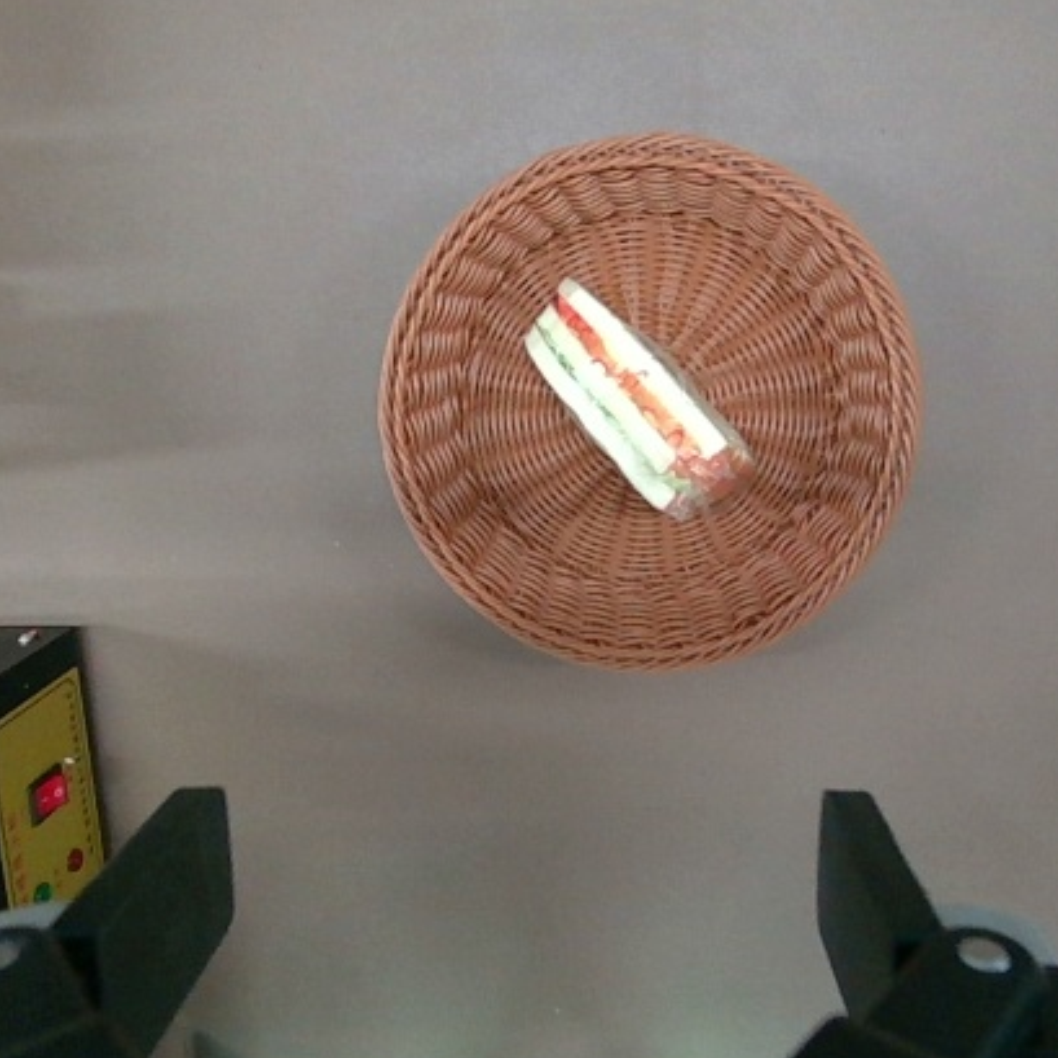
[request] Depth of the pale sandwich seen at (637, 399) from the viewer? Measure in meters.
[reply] ~0.494 meters
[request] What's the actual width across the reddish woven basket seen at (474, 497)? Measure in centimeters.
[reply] ~29.1 centimeters
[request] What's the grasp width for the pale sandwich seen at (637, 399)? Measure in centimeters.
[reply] ~5.2 centimeters
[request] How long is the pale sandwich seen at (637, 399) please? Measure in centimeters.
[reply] ~13.6 centimeters
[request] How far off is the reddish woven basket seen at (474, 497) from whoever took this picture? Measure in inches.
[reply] ~23.3 inches
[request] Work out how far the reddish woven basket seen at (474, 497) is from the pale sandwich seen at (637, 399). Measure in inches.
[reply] ~5.7 inches
